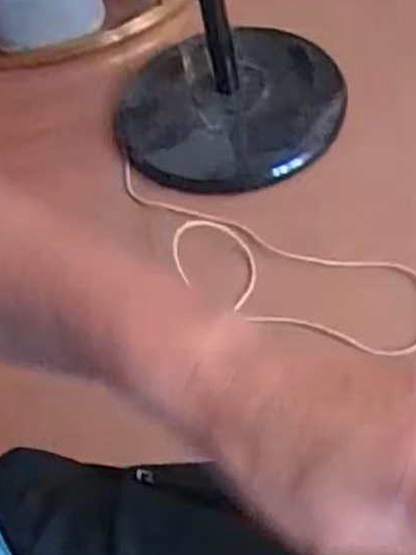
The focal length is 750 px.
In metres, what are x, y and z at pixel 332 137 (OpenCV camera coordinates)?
(0.194, -0.212, 1.187)

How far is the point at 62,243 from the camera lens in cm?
33.7

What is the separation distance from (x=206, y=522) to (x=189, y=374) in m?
0.14

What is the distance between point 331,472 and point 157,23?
1.25 meters

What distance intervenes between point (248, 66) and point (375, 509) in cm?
102.6

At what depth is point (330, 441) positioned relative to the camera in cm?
24.7

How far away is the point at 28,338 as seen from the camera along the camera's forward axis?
34.4 cm

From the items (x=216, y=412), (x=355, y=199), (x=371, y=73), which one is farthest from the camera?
(x=371, y=73)

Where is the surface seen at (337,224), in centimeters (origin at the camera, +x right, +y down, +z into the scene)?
(19.4, -7.8, 112.6)

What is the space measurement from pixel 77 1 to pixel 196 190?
39.3 centimetres

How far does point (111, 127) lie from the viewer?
134.9cm

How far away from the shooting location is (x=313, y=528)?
0.25 meters

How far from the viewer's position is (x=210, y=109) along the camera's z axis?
1.23m

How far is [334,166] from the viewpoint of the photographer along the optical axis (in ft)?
3.74

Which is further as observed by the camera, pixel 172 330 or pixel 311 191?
pixel 311 191

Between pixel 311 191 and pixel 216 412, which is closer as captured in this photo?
pixel 216 412

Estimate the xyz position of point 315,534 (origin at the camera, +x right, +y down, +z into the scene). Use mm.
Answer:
(38, 90, 252)

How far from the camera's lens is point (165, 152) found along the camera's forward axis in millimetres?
1284

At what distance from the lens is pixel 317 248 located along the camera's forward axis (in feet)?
3.67

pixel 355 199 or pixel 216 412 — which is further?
pixel 355 199

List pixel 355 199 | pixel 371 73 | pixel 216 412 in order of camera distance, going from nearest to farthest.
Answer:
pixel 216 412 → pixel 355 199 → pixel 371 73

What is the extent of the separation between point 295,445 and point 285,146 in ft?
3.28

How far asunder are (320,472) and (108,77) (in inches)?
45.17
